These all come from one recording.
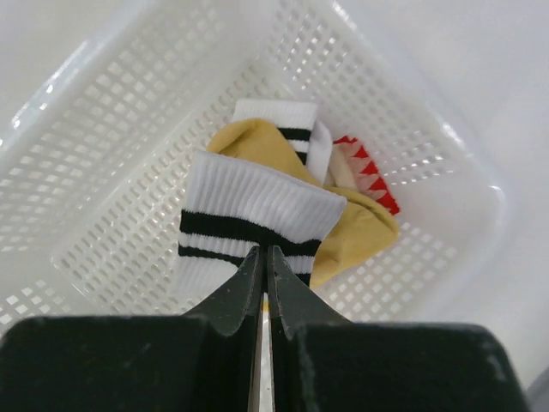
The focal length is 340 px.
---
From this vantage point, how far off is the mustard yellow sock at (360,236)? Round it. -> Close to 0.26 metres.
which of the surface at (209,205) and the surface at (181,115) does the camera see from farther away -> the surface at (181,115)
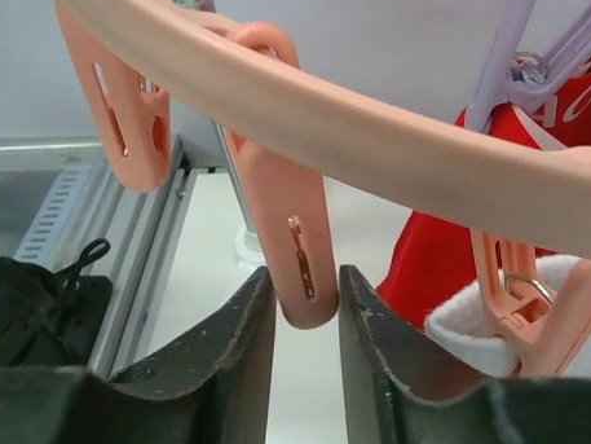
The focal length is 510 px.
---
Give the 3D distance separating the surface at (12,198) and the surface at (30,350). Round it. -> I'd say 0.27 metres.
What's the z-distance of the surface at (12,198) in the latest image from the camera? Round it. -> 0.57 metres from the camera.
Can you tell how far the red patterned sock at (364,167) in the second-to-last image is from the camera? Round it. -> 0.27 metres, roughly.
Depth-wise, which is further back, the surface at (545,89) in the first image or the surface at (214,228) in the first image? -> It would be the surface at (545,89) in the first image.
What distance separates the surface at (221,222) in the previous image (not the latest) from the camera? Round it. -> About 0.16 metres.
